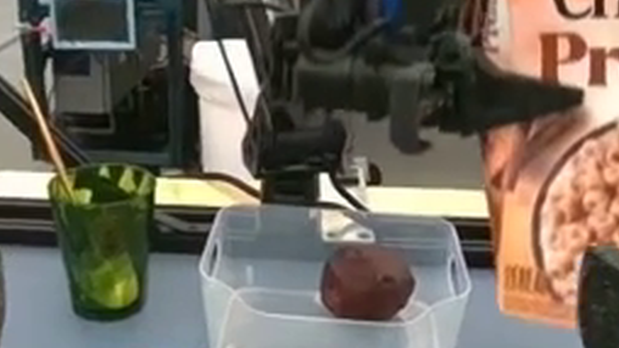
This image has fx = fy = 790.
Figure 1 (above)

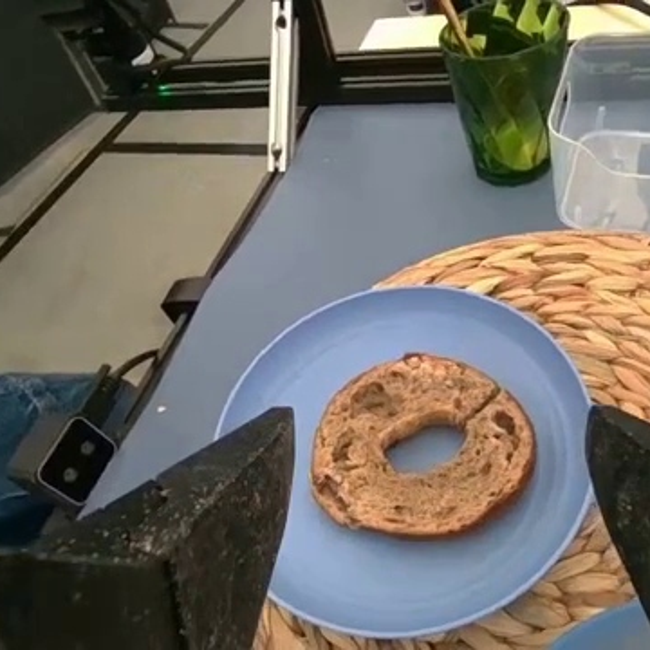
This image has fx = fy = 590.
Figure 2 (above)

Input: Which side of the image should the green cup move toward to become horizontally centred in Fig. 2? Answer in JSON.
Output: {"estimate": "left"}
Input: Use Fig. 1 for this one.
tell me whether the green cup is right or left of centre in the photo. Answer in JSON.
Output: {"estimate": "left"}
